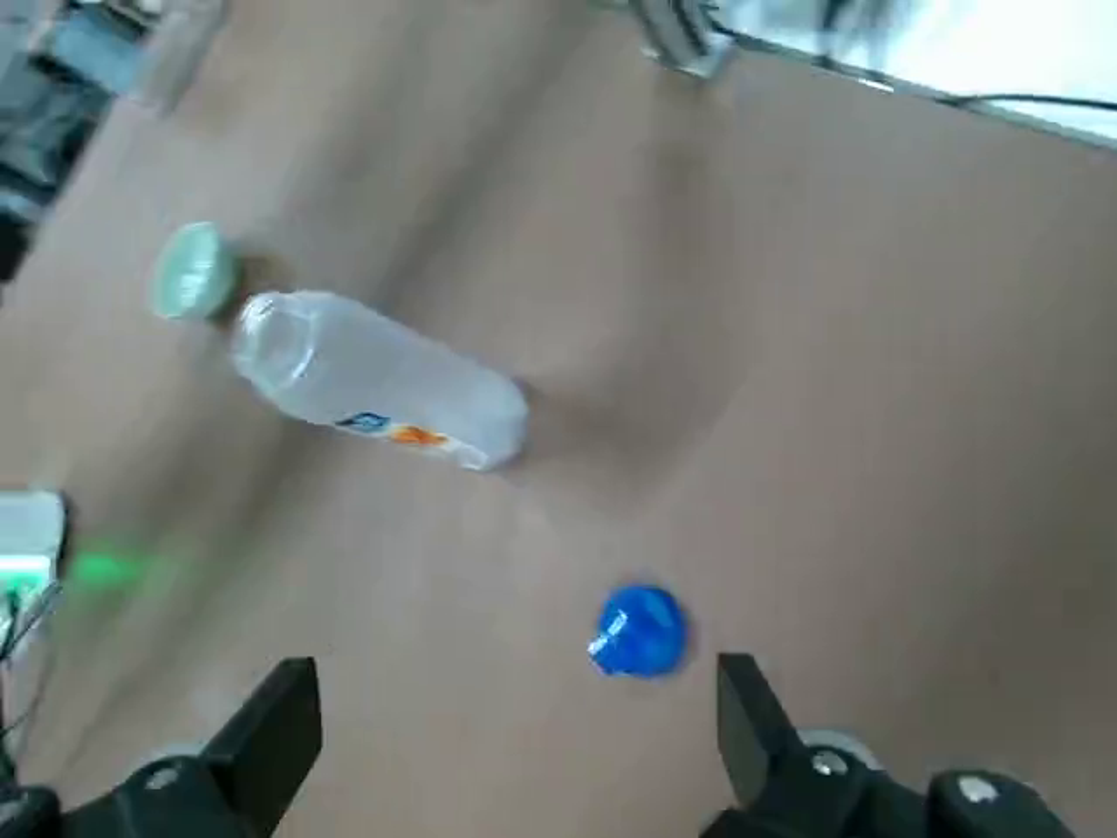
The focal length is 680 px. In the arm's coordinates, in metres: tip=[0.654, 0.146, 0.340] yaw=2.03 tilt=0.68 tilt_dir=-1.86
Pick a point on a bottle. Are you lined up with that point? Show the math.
Bottle: pixel (377, 381)
Where the gripper would land if it went straight down: (818, 650)
Error right in the picture ≈ -0.227 m
Error up in the picture ≈ 0.173 m
Picture right, in the arm's axes = (cos(yaw), sin(yaw)) = (cos(2.03), sin(2.03)) = (-0.443, 0.896)
Picture up, in the arm's axes = (-sin(yaw), cos(yaw)) = (-0.896, -0.443)
Move = error right × picture right + error up × picture up = -0.227 × (-0.443, 0.896) + 0.173 × (-0.896, -0.443) = (-0.054, -0.280) m
Goal = tip + move = (0.654, 0.146) + (-0.054, -0.280) = (0.600, -0.134) m
Length of the move = √((-0.054)² + (-0.280)²) = 0.285 m
Lined up (within 0.02 m)? 0.285 ≥ 0.02, so no
